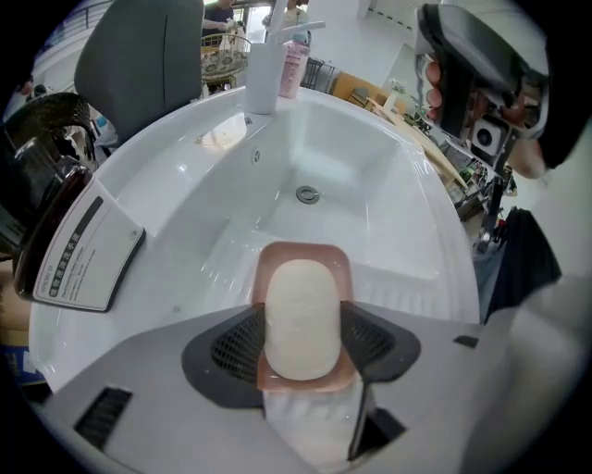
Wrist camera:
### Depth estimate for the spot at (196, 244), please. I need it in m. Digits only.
0.123

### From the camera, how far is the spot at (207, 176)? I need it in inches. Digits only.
4.5

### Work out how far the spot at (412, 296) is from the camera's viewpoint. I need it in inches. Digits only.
5.0

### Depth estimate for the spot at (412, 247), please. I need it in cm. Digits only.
19.7

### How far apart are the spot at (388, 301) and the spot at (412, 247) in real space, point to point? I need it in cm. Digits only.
13.0

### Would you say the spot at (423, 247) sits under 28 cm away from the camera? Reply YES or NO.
YES

